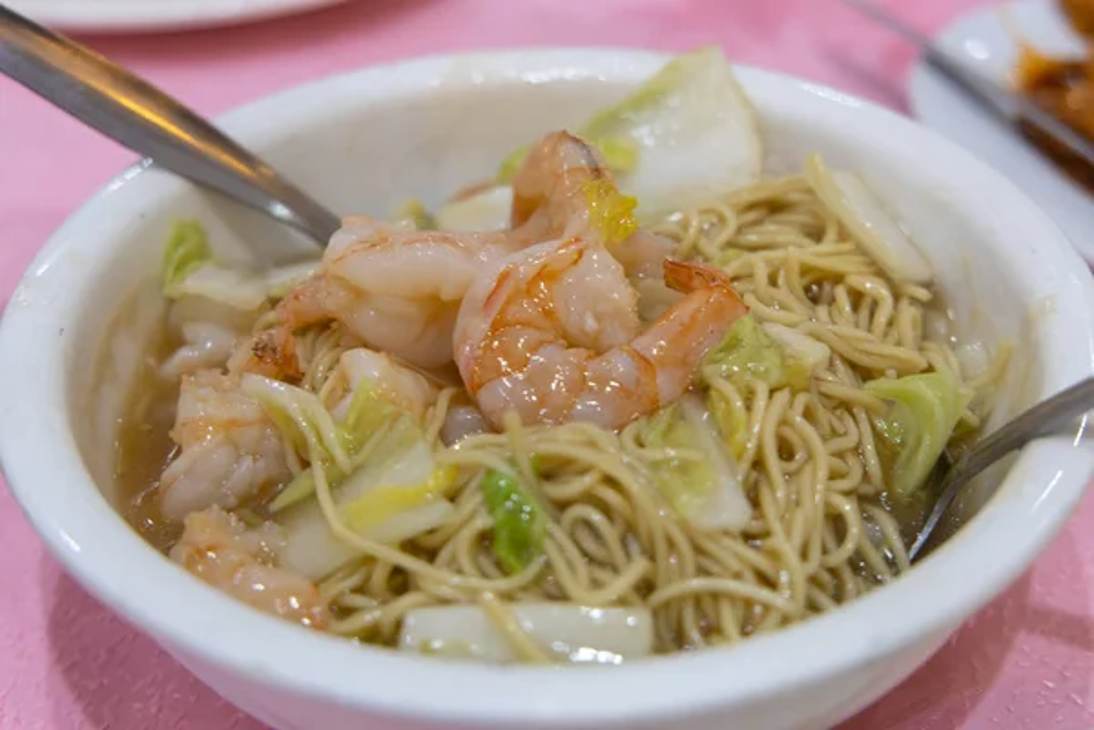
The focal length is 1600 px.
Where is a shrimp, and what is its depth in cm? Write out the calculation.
Position in the image: (445, 263)
Edge pixels: (292, 329), (613, 187)
Size in the image = √((613 − 292)² + (329 − 187)²) = 351 px
Actual size ≈ 6.2 cm
Depth = focal length × actual size / size in the image = 1600 × 6.2 / 351 = 28.3 cm
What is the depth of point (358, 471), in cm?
26.5
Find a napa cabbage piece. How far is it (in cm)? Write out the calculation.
Position in the image: (677, 135)
Edge pixels: (500, 181), (753, 114)
Size in the image = √((753 − 500)² + (181 − 114)²) = 262 px
Actual size ≈ 5.4 cm
Depth = focal length × actual size / size in the image = 1600 × 5.4 / 262 = 33.0 cm
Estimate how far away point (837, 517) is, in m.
0.274
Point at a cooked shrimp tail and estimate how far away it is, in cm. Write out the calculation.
Position in the image: (584, 338)
Edge pixels: (456, 345), (744, 312)
Size in the image = √((744 − 456)² + (345 − 312)²) = 290 px
Actual size ≈ 4.8 cm
Depth = focal length × actual size / size in the image = 1600 × 4.8 / 290 = 26.5 cm
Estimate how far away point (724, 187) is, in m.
0.332
